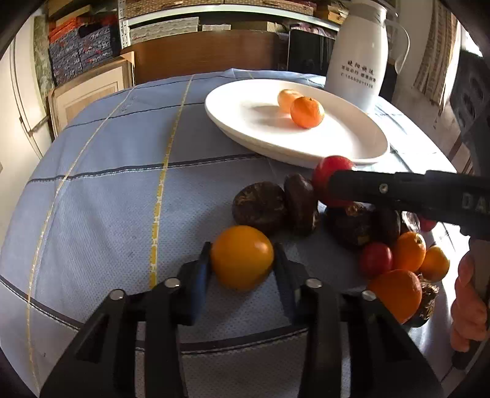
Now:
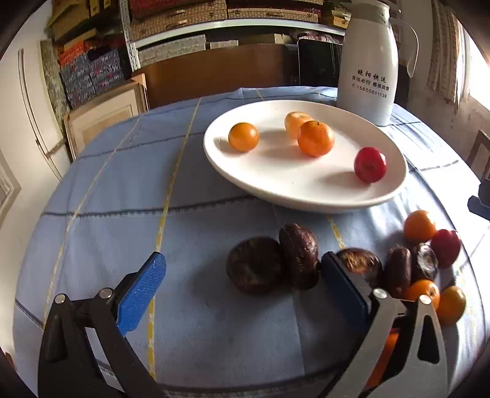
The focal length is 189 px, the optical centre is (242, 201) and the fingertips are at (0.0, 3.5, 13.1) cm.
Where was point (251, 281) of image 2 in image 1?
[257, 220]
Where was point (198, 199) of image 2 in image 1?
[197, 156]
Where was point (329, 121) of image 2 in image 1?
[319, 100]
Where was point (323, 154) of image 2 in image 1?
[314, 126]
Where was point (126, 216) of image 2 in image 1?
[123, 172]
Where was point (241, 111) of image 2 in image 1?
[236, 85]
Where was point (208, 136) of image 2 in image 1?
[208, 101]
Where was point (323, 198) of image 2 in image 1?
[323, 154]
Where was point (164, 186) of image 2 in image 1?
[163, 146]
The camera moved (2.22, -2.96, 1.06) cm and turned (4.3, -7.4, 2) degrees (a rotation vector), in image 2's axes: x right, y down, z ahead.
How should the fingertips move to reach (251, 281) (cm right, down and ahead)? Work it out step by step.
Same point in image 1: (257, 220)
Lens distortion: too large to triangulate
Depth ≈ 11.0 cm
Right of the camera ≈ 0.6 cm
Down from the camera ≈ 5.0 cm
From the fingertips = (right, down, depth) − fingertips = (0.6, 5.0, 11.0) − (0.0, 3.5, 13.1) = (0.6, 1.5, -2.1) cm
Between the fingers? yes
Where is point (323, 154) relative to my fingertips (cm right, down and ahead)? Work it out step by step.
Same point in image 1: (314, 126)
Lens distortion: too large to triangulate
Depth ≈ 20.1 cm
Right of the camera ≈ 9.5 cm
Down from the camera ≈ -5.5 cm
From the fingertips = (right, down, depth) − fingertips = (9.5, -5.5, 20.1) − (0.0, 3.5, 13.1) = (9.5, -9.0, 7.0) cm
Between the fingers? no
